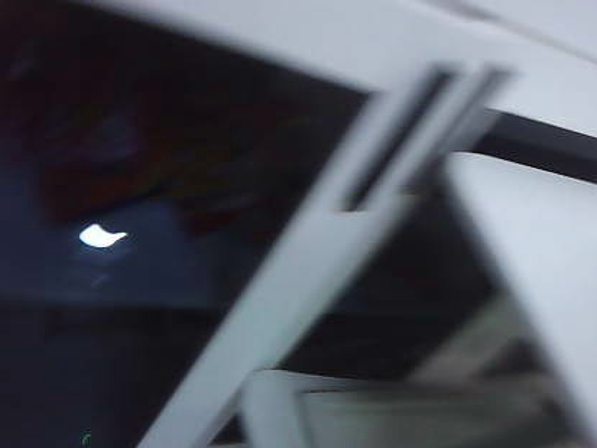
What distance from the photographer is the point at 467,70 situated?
1.687ft

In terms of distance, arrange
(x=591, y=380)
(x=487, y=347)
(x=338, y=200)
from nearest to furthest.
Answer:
(x=591, y=380)
(x=338, y=200)
(x=487, y=347)

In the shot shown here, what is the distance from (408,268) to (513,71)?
0.27 metres

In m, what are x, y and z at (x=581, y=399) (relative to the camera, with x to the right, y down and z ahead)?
(0.188, 0.117, 0.419)

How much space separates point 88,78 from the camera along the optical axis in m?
0.45

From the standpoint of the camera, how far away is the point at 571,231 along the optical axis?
1.895 ft

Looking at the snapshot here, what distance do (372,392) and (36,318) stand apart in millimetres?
432

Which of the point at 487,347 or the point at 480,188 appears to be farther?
the point at 487,347

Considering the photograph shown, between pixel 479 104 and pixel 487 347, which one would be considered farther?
pixel 487 347

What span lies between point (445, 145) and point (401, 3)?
163mm

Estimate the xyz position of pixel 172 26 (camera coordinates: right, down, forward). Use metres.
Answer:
(-0.078, -0.124, 0.426)

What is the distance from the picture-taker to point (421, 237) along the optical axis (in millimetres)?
685

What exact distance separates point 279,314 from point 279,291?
0.159ft

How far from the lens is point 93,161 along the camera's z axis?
503 millimetres

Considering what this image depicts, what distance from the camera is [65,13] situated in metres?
0.41

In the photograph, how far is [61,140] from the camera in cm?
48.2

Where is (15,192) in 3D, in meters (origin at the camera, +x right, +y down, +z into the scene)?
(-0.209, -0.023, 0.512)

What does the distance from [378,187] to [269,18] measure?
0.702 ft

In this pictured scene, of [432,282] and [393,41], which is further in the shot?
[432,282]

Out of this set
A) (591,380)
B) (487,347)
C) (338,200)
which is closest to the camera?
(591,380)

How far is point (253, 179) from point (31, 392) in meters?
0.39

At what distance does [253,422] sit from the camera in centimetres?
75.9

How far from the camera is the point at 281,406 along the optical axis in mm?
789
